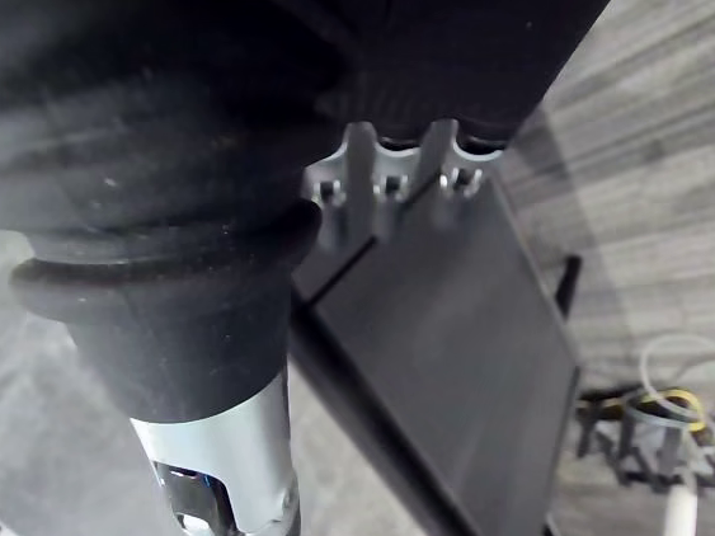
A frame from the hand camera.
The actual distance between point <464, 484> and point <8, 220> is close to 37.3 cm.
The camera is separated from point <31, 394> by 16.0 cm.
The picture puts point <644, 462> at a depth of 84.4 cm.
